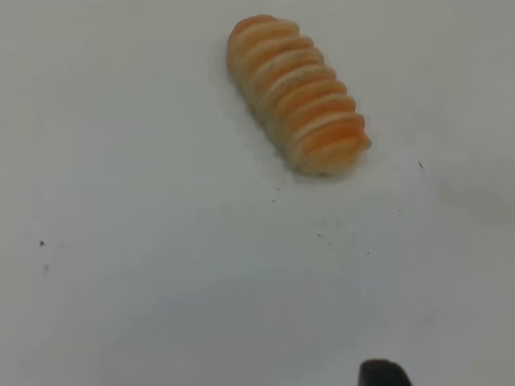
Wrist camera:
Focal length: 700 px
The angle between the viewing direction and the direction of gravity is 32 degrees.
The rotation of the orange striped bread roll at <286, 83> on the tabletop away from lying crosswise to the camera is 64 degrees.
